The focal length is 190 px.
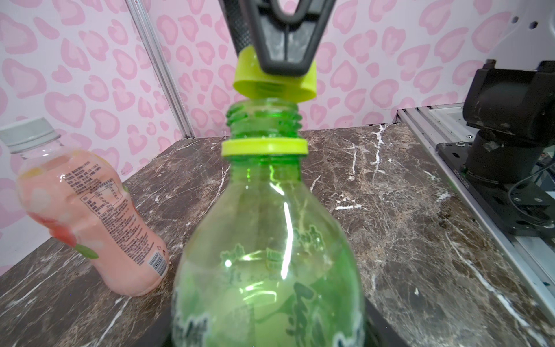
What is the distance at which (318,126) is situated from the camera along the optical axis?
2.110 feet

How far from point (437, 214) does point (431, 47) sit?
42.9 cm

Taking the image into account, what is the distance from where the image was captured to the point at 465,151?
1.119 ft

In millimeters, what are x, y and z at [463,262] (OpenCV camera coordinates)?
(211, 92, 212)

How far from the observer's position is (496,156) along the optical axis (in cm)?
25.8

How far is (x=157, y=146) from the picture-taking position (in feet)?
2.163

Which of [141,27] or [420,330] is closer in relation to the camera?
[420,330]

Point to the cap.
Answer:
[274, 86]

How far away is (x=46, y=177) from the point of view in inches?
6.31

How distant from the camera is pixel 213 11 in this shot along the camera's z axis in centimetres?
55.7

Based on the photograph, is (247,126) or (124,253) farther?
(124,253)

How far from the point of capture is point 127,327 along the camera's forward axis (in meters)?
0.222

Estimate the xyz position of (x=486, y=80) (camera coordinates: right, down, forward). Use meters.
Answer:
(0.255, -0.102, 0.229)

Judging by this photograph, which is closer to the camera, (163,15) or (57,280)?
(57,280)

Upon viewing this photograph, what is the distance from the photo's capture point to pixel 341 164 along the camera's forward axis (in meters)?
0.399

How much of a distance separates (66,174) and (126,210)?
0.199ft

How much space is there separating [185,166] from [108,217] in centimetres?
33.7

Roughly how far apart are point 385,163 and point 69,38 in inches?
29.23
